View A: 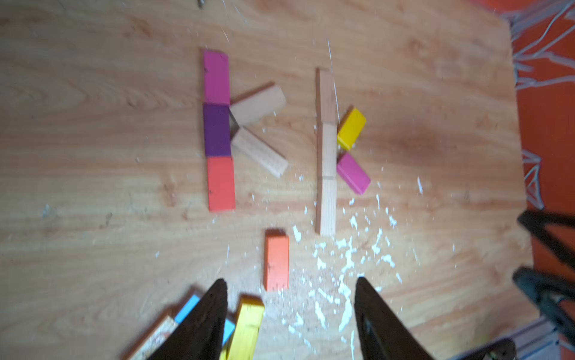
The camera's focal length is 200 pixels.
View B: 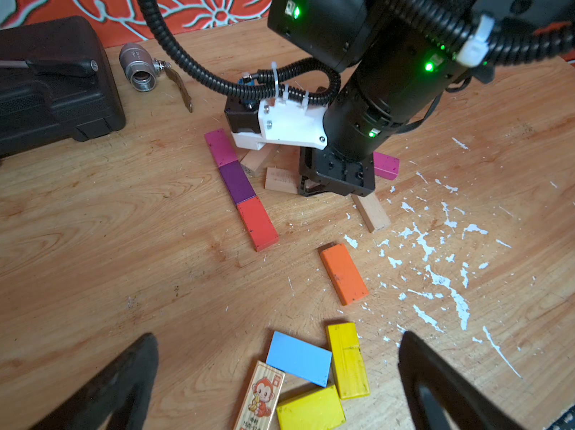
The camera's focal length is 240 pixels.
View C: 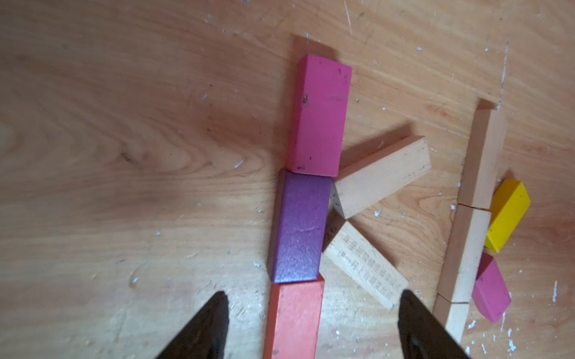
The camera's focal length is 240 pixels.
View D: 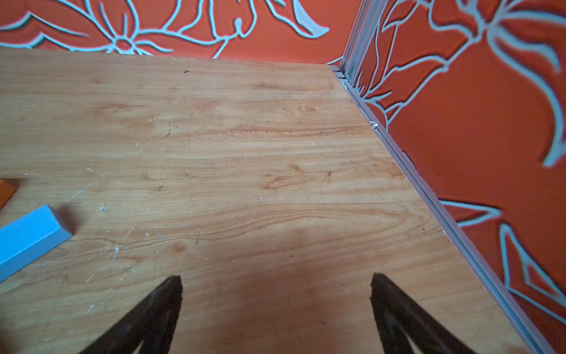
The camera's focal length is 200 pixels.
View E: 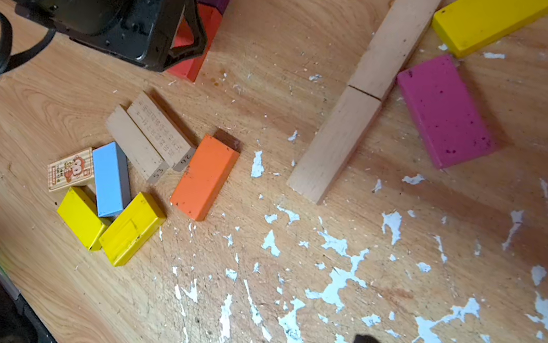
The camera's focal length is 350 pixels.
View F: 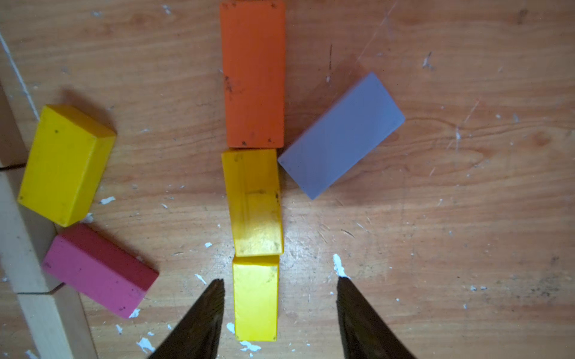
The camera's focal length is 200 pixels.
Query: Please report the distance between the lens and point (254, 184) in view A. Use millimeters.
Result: About 266 mm
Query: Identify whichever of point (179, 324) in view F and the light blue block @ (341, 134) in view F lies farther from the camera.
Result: The light blue block @ (341, 134) in view F
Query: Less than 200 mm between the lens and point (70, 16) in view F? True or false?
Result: True
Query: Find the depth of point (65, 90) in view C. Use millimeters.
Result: About 111 mm
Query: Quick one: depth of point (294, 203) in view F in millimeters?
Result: About 127 mm
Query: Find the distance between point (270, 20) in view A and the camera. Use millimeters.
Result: About 292 mm
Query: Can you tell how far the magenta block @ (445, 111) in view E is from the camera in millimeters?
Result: About 240 mm
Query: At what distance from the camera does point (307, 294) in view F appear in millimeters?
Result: About 144 mm
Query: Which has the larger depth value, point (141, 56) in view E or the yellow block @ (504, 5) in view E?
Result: The yellow block @ (504, 5) in view E
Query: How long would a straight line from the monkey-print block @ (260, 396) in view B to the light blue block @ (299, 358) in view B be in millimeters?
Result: About 46 mm
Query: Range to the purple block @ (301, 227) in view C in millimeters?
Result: About 139 mm
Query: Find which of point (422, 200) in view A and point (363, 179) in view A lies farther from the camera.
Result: Point (422, 200) in view A
